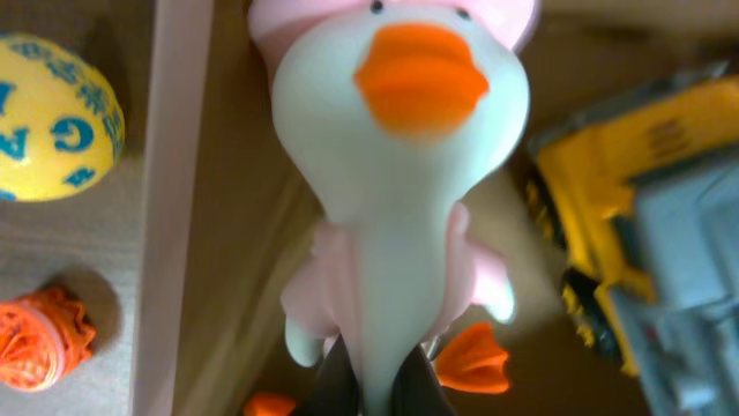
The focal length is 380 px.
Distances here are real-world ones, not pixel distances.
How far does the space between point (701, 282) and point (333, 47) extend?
10.5 centimetres

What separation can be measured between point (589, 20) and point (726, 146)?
0.071m

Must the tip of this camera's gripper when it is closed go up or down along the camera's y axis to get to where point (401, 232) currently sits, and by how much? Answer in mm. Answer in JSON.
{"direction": "up", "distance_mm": 29}

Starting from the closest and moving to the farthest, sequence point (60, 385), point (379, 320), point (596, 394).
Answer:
1. point (379, 320)
2. point (596, 394)
3. point (60, 385)

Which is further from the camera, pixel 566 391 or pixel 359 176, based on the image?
pixel 566 391

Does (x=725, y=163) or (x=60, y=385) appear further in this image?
(x=60, y=385)

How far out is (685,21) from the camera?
0.417 feet

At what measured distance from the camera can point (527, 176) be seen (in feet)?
0.497

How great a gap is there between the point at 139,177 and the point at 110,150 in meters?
0.034

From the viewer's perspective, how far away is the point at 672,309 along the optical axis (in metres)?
0.088

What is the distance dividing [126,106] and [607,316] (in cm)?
22.4

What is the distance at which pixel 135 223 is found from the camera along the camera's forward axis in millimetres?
196

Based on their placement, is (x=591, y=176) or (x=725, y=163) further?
(x=591, y=176)

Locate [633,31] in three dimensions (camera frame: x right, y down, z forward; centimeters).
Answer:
(9.5, -6.2, 13.1)

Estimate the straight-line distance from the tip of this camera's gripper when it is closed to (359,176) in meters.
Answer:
0.043

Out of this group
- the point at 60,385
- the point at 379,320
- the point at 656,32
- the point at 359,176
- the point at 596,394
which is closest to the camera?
the point at 379,320

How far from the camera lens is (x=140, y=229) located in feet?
0.640

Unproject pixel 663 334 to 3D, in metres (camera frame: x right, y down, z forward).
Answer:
(0.076, 0.033, 0.095)

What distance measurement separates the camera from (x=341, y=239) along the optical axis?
3.40 inches

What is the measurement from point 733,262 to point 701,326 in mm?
17

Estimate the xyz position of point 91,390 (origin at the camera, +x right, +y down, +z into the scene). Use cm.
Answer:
(-16.5, 11.0, 22.3)

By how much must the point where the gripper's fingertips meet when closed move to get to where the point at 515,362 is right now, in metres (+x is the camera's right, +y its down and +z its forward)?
(0.066, 0.034, 0.070)

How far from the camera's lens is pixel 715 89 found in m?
0.099

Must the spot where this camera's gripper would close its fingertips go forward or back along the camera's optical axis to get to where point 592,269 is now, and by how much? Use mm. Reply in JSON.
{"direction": "forward", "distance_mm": 17}

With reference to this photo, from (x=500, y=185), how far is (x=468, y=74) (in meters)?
0.067

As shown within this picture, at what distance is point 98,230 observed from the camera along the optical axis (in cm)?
20.2

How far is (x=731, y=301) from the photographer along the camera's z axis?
0.081 meters
